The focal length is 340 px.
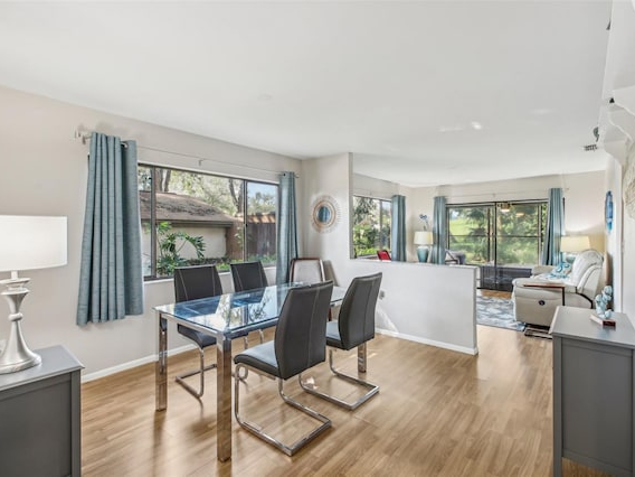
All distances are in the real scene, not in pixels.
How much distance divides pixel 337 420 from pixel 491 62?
8.71ft

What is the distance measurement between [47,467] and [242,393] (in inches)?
55.5

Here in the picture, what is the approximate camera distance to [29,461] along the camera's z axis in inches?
60.6

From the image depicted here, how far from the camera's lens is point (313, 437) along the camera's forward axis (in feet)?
7.16

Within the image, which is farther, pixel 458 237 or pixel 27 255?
pixel 458 237

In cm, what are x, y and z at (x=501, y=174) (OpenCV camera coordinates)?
(360, -126, 657)

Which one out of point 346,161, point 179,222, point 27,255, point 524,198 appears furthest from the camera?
point 524,198

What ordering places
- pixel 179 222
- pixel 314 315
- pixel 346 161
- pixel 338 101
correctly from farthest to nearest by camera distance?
pixel 346 161, pixel 179 222, pixel 338 101, pixel 314 315

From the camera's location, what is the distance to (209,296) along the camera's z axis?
10.4 feet

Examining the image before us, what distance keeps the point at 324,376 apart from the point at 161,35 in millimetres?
2871

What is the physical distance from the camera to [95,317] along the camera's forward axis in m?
3.03

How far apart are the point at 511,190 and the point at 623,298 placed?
497 cm

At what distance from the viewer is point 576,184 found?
6599 mm

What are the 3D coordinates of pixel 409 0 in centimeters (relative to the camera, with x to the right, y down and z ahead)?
(45, -115, 163)

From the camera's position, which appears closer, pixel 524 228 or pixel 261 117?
pixel 261 117

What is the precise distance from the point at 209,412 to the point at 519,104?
3.60 m

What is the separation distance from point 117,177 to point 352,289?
94.3 inches

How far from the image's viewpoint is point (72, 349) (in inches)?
117

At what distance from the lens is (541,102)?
2.91 meters

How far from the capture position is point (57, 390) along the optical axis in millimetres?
1607

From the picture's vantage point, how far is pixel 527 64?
2237 mm

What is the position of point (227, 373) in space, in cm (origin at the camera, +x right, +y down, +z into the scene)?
(-54, 81, 204)

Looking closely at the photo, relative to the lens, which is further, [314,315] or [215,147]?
[215,147]
